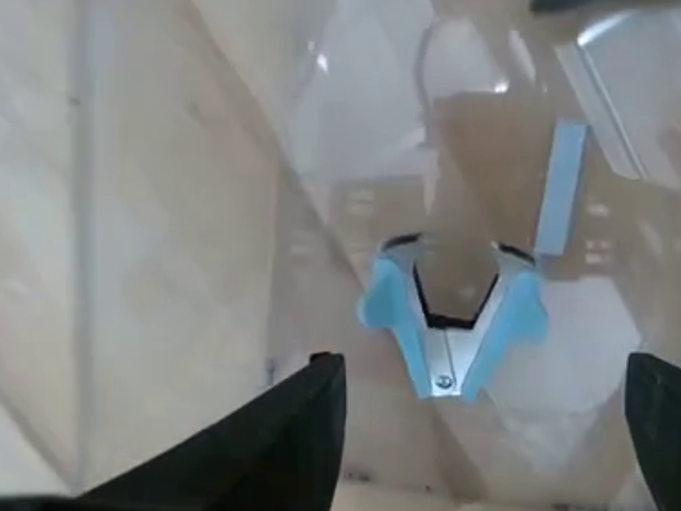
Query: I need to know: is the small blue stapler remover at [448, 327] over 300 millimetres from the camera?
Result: no
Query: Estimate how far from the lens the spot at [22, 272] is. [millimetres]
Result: 220 millimetres
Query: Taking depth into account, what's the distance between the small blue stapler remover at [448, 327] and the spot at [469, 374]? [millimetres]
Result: 16 millimetres
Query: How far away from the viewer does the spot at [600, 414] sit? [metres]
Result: 0.187 metres
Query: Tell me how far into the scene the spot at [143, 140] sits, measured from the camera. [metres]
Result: 0.202 metres
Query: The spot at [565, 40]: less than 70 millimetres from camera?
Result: no
